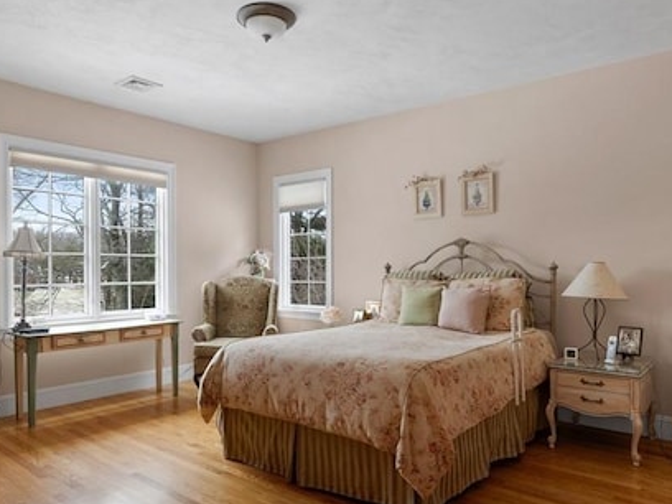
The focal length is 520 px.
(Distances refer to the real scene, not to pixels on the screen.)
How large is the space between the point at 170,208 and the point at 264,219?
116cm

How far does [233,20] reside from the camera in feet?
10.2

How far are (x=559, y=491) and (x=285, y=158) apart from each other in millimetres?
4291

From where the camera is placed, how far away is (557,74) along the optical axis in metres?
3.99

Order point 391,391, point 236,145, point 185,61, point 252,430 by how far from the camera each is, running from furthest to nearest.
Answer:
1. point 236,145
2. point 185,61
3. point 252,430
4. point 391,391

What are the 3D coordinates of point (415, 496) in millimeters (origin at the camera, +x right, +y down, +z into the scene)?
(375, 1150, 2403)

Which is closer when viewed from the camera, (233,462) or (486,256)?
(233,462)

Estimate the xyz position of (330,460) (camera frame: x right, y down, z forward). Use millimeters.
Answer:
(-31, 1105, 2719)

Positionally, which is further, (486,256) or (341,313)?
(341,313)

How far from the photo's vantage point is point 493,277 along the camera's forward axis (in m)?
4.03

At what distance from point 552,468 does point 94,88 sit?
4340mm

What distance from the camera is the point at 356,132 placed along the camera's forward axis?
5257mm

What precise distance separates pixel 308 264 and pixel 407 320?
1.96 metres

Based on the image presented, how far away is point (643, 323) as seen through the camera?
3599 mm

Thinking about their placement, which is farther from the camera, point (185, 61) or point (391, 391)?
point (185, 61)

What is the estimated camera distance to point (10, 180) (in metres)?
4.18

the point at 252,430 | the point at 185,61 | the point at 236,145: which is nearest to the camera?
the point at 252,430

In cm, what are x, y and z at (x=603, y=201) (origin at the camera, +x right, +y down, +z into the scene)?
(193, -36, 379)

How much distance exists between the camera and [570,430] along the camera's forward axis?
372 centimetres

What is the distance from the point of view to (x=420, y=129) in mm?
4794

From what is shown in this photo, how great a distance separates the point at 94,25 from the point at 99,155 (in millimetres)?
1742

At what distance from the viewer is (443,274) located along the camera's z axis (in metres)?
4.54

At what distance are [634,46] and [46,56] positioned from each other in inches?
156
